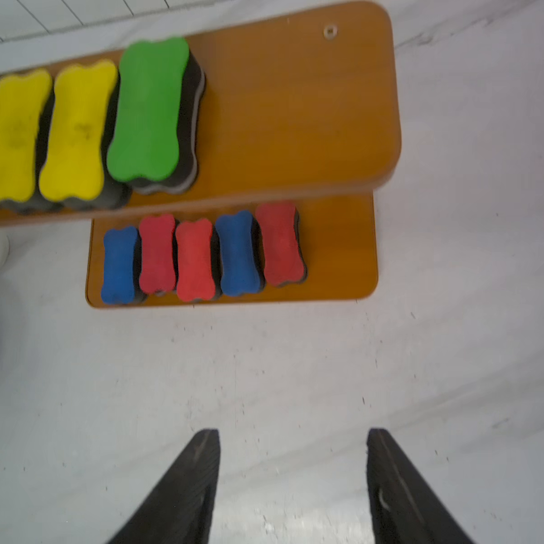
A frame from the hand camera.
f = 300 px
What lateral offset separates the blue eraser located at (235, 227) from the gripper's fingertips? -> That's 0.053 m to the left.
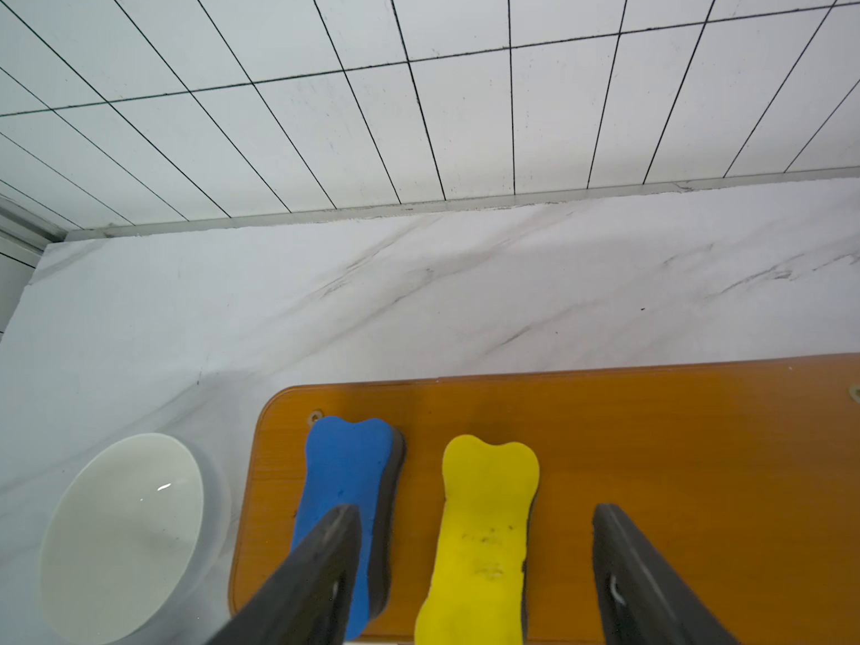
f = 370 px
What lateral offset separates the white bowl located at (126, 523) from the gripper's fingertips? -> That's 0.288 m to the left.
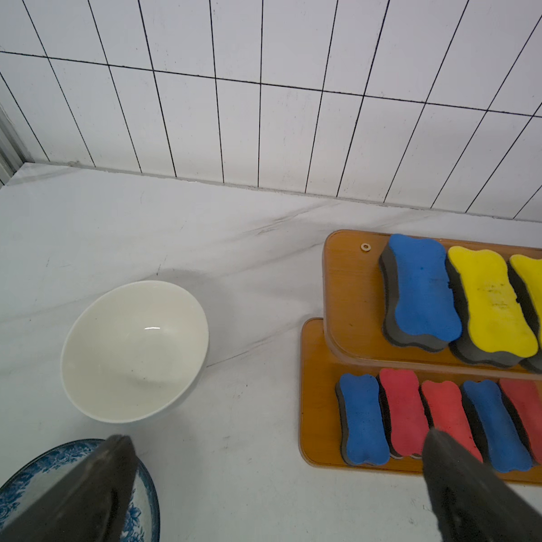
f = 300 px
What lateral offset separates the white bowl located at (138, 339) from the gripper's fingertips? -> That's 0.133 m to the left.
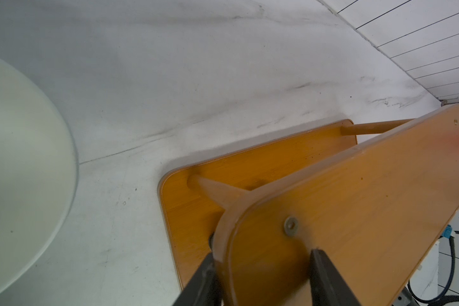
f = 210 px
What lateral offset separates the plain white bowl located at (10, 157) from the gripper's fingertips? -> That's 0.159 m to the left.
